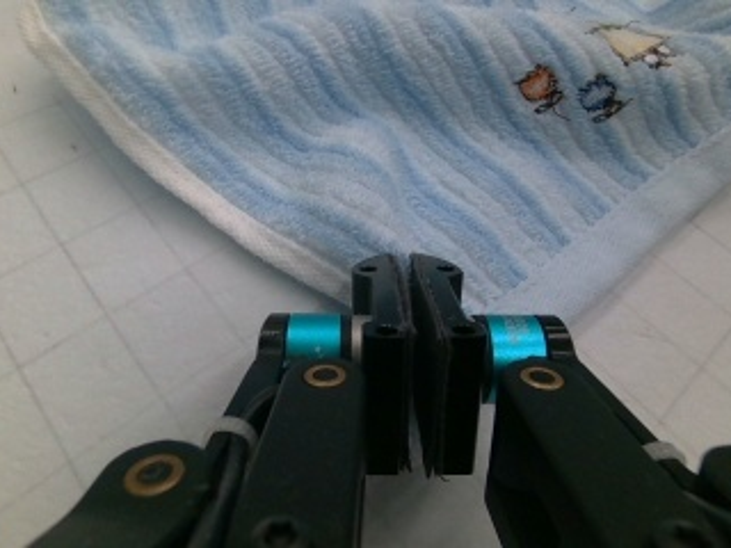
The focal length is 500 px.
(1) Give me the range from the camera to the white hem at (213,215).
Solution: It's roughly 12.4 cm from the lens.
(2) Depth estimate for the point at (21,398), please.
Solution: Around 9.9 cm.
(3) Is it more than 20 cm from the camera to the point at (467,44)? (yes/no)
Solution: No.
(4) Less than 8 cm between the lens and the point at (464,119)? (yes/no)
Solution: No.
